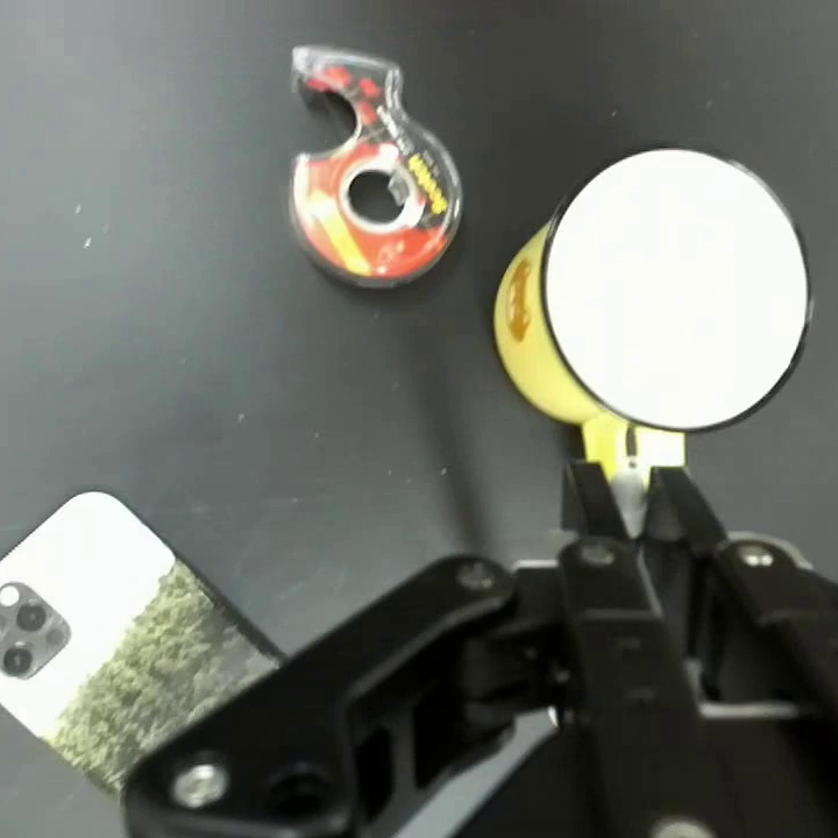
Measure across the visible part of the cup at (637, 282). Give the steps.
Physical span: about 9.3 cm
Endpoints: (560, 205), (760, 405)
Apparent span = sqrt((760 - 560)^2 + (405 - 205)^2) = 283 px
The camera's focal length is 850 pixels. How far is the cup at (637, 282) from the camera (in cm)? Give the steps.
Depth = focal length * physical span / apparent span = 850 * 9.3 / 283 = 27.9 cm
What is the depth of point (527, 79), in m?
0.360
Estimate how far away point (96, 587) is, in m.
0.308
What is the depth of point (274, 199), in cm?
33.4
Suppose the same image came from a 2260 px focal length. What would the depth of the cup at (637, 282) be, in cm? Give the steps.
Depth = focal length * physical span / apparent span = 2260 * 9.3 / 283 = 74.3 cm
